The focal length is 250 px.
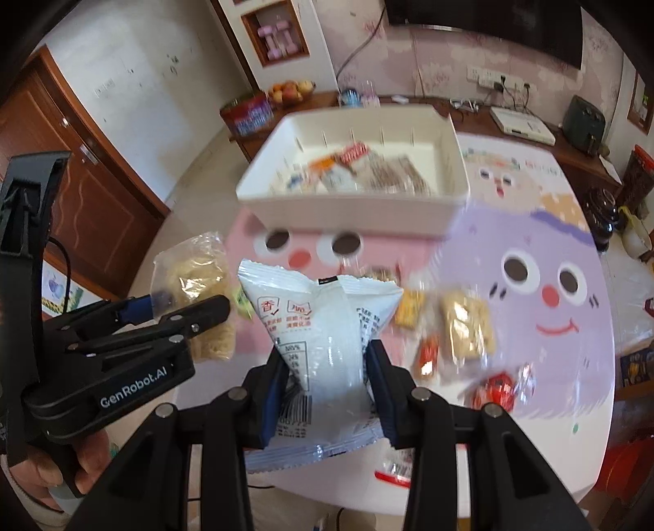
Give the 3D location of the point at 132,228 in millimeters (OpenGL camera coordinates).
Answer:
(-1558, 420, -1510)

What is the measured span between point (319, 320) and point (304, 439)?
5.0 cm

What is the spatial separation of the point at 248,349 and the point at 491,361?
0.979ft

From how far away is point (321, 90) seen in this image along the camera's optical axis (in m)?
1.07

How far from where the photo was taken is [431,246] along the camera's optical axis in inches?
12.14

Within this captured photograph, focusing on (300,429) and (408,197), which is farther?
(408,197)

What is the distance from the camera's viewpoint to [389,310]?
12.3cm

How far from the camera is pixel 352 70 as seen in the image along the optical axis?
1.00m

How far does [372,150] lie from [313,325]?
405mm

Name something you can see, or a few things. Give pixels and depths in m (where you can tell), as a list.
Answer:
- bench (572, 368)
- white printed packet (323, 343): 0.092 m

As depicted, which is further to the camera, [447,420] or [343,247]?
[343,247]

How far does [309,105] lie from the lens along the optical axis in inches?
38.88

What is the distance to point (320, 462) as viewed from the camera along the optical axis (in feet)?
0.73

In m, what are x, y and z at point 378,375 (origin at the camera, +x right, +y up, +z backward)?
(0.019, -0.035, -0.087)

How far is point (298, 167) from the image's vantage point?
449mm

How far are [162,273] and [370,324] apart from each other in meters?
0.15

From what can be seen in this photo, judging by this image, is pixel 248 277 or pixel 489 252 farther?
pixel 489 252

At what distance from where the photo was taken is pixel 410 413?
68 mm
